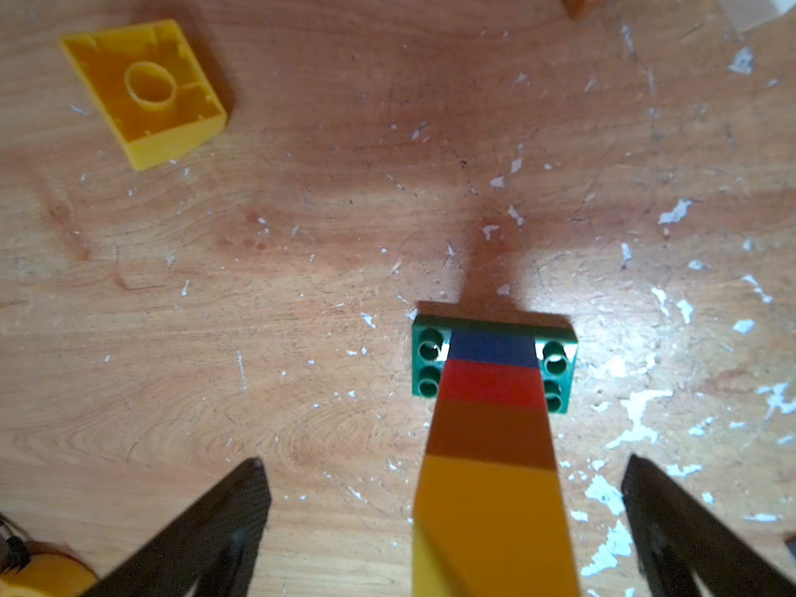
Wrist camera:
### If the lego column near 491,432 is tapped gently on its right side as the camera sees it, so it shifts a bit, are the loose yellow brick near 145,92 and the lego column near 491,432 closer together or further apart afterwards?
closer together

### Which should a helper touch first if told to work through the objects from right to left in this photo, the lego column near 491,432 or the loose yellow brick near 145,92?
the lego column

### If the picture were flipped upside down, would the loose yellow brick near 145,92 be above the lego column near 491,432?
no

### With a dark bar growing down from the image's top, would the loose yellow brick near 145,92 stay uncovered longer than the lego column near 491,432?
no

